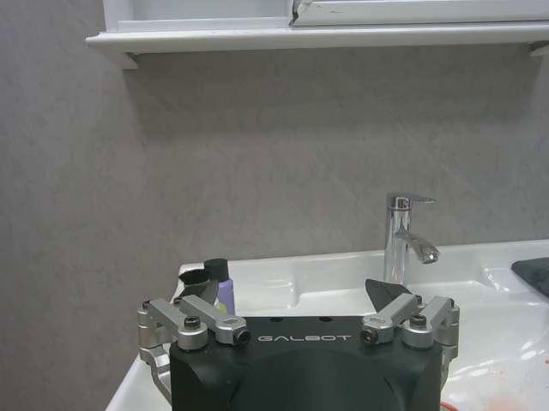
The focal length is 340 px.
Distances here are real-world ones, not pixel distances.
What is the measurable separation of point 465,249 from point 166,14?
71.2cm

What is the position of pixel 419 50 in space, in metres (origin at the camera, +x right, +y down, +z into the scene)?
(0.265, -0.296, 0.621)

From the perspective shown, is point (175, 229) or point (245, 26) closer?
point (245, 26)

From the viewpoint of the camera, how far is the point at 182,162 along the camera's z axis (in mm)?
626

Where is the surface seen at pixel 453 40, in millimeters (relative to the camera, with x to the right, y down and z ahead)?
(283, -272, 534)

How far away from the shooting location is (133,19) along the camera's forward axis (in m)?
0.569

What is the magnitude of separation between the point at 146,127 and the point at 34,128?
0.199 meters

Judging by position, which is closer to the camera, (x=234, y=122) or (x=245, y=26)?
(x=245, y=26)

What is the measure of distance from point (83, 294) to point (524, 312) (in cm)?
80.6

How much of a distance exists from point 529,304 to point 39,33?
970 mm

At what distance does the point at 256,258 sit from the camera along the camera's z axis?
2.170 feet

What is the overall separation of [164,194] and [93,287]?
0.758ft

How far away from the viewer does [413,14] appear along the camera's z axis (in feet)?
1.652

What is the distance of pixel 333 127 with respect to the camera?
632mm

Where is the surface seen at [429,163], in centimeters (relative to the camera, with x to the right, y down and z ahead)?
(29.9, -9.2, 65.5)

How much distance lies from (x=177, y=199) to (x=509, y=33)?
61.4 cm

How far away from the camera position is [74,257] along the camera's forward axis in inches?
25.24

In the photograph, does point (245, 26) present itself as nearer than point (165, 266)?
Yes

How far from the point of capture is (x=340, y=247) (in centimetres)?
66.9

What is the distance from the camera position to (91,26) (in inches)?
22.99

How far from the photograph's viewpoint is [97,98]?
1.972 ft
